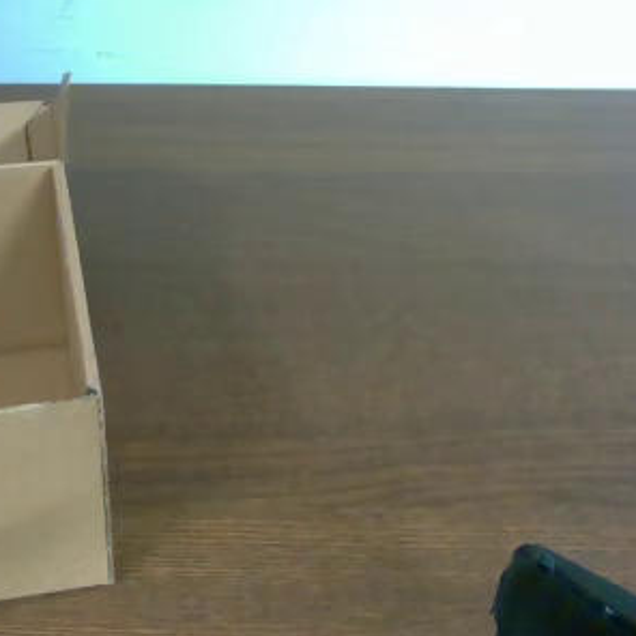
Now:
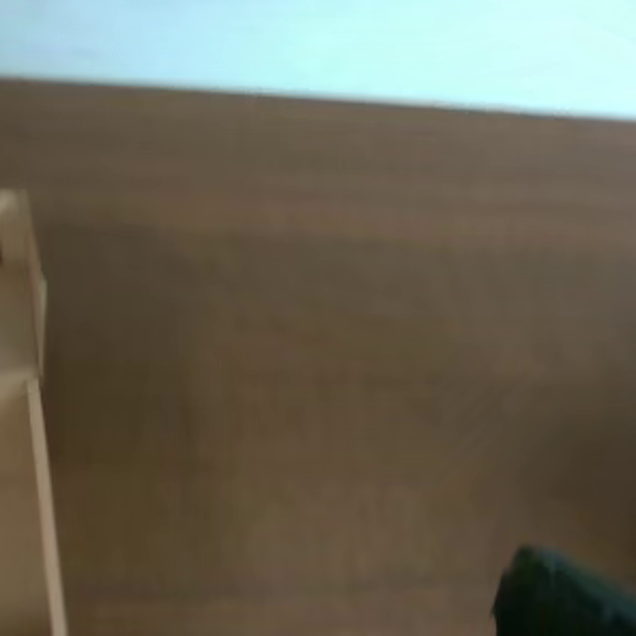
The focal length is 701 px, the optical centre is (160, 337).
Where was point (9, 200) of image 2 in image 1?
[40, 109]
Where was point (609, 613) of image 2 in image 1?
on the gripper
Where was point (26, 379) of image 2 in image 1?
[52, 166]
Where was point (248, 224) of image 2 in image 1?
[273, 167]
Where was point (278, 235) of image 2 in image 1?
[303, 173]
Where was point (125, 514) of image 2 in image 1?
[159, 373]
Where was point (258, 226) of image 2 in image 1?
[283, 168]
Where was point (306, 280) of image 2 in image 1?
[334, 202]
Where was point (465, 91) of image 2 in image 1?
[472, 72]
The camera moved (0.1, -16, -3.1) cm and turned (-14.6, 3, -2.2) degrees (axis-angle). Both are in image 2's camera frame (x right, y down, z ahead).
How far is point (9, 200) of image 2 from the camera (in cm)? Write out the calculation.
In image 1: (40, 109)
Lens distortion: small
With the camera's turn undone = (40, 109) rotated by (14.6, -3, 2.2) degrees = (-3, -122)
Disparity in y = -122 - 200 = -322 px
Pixels from centre = -122 - 337 = -459 px
Depth = (focal length * move down - pixels from centre * move ahead) / disparity = (701 * (-16) - (-459) * (-3.1)) / (-322) = (-11216 - 1422.9) / (-322) = -12638.9 / (-322) = 39.3 cm
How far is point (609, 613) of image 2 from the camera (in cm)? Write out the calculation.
In image 1: it moves with the camera, so can't triangulate
Estimated depth: about 7.3 cm
